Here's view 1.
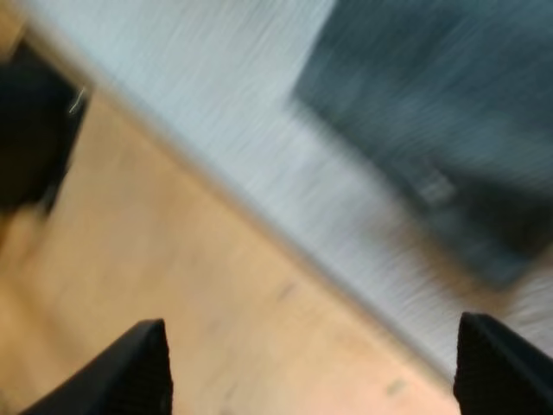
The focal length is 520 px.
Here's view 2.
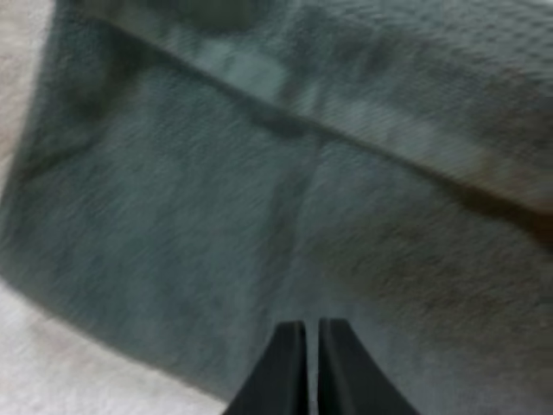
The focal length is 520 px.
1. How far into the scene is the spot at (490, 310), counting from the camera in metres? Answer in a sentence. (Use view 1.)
The camera sees the spot at (490, 310) at a depth of 0.226 m.
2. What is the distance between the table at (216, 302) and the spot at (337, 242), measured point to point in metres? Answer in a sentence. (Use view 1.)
In the real scene, the table at (216, 302) and the spot at (337, 242) are separated by 0.087 m, point to point.
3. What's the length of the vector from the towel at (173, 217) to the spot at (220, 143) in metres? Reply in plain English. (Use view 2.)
Straight-line distance, the towel at (173, 217) to the spot at (220, 143): 0.046 m.
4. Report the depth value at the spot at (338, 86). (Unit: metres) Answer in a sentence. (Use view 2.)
The spot at (338, 86) sits 0.244 m from the camera.
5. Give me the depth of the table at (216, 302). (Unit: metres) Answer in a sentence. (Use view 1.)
The z-distance from the camera to the table at (216, 302) is 0.303 m.
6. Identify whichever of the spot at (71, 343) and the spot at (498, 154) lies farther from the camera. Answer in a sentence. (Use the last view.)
Out of the spot at (71, 343) and the spot at (498, 154), the one further from the camera is the spot at (71, 343).
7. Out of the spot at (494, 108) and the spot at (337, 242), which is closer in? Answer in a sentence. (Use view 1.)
For the spot at (494, 108) versus the spot at (337, 242), closer to the camera is the spot at (494, 108).
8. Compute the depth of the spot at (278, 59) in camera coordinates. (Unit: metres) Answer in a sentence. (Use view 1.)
The camera is separated from the spot at (278, 59) by 0.259 m.
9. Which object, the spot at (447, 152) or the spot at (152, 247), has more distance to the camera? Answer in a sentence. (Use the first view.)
Of the spot at (447, 152) and the spot at (152, 247), the more remote from the camera is the spot at (152, 247).
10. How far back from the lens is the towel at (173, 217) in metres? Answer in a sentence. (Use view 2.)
The image puts the towel at (173, 217) at a depth of 0.273 m.
